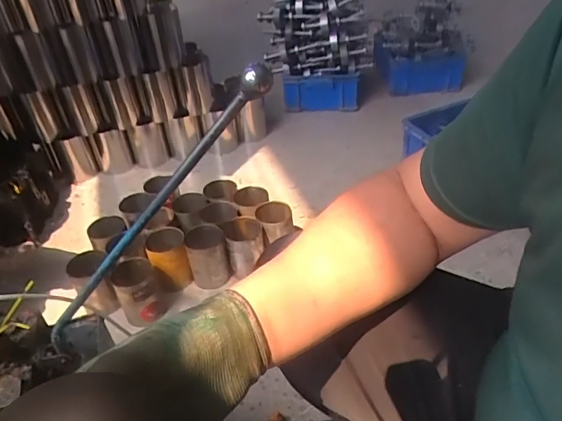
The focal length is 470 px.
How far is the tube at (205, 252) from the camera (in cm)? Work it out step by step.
Edge pixels: (200, 224), (215, 289)
Physical size: about 15.9 cm
Apparent size = sqrt((215 - 200)^2 + (289 - 224)^2) = 67 px
Distance from the camera = focal length * physical size / apparent size = 470 * 15.9 / 67 = 111.5 cm
